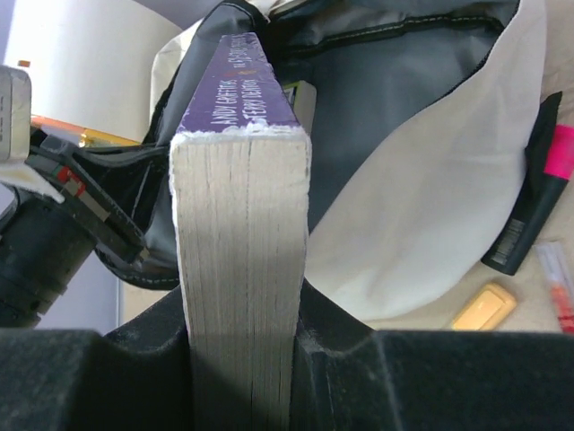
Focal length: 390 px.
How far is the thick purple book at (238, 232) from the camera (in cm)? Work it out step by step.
Real span ≈ 2.2 cm
Opposite edges: (176, 232), (308, 232)
Span in pixels = 308 − 176 = 132 px
Depth = focal length × real span ÷ span in pixels = 390 × 2.2 ÷ 132 = 6.5 cm
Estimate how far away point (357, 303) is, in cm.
28.3
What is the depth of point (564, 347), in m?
0.033
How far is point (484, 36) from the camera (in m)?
0.293
